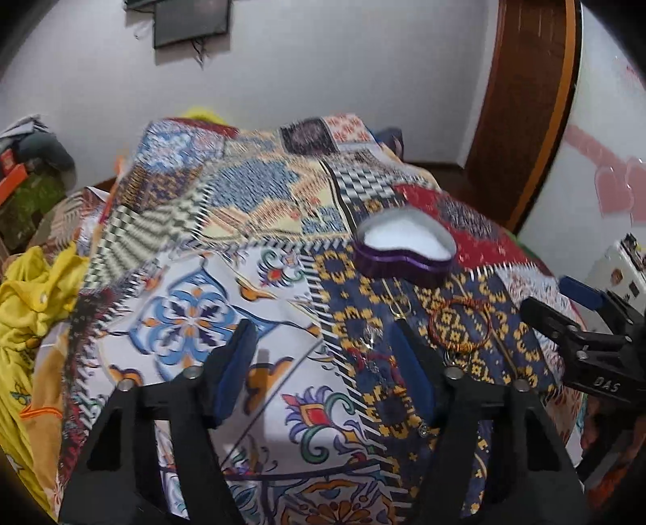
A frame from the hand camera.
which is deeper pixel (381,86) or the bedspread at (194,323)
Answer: pixel (381,86)
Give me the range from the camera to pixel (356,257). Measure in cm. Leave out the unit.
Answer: 23.2
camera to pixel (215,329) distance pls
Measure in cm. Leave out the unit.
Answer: 14.7
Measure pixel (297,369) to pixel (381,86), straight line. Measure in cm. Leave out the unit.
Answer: 167.0
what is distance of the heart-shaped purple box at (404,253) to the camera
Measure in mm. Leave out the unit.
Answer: 210
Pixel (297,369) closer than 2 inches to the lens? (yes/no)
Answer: No
